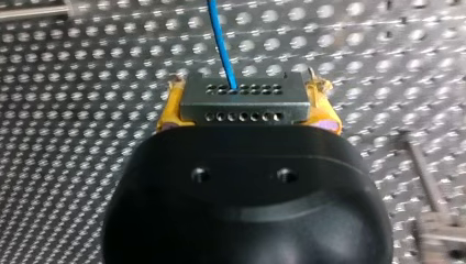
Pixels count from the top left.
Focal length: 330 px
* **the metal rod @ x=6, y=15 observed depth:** 9.4 in
